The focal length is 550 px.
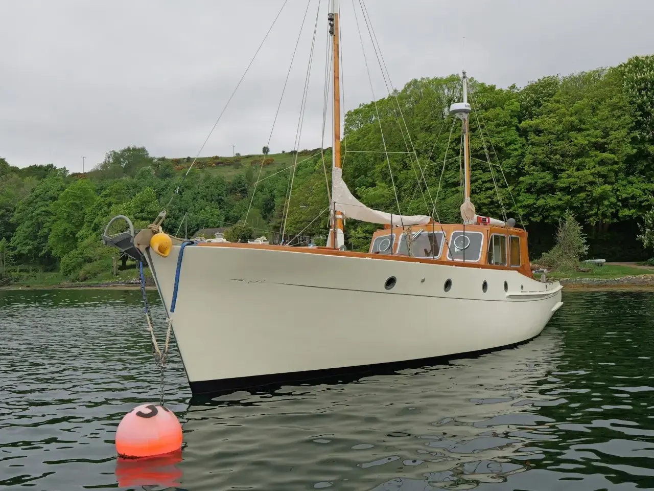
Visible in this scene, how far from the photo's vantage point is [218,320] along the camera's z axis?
9.21 metres

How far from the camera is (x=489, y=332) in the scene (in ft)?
43.3

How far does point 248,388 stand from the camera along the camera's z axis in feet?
32.0

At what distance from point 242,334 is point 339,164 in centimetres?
480

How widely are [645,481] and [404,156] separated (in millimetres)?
44131

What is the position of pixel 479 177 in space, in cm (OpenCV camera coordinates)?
(1259, -559, 4528)

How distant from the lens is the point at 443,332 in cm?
1178

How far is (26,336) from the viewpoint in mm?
19297

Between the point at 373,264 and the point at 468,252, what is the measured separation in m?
4.51

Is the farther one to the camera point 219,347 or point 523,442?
point 219,347

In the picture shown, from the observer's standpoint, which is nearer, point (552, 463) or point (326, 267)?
point (552, 463)

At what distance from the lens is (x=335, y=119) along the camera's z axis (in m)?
12.4

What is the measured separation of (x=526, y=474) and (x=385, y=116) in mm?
49848

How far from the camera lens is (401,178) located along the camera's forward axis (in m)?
47.6

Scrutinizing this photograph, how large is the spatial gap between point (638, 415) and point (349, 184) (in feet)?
149

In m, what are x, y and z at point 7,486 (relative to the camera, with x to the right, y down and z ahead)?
(-3.55, 2.68, 6.09)

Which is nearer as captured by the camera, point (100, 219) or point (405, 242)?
point (405, 242)

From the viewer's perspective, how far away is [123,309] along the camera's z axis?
30.0m

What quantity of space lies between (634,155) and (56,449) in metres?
49.1

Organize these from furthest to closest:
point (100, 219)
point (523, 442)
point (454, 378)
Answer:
1. point (100, 219)
2. point (454, 378)
3. point (523, 442)

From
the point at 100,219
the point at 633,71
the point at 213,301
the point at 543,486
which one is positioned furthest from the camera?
the point at 100,219

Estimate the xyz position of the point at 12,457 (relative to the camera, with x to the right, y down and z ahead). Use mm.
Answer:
(-4022, 2709, 7016)

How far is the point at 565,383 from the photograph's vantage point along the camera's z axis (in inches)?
412
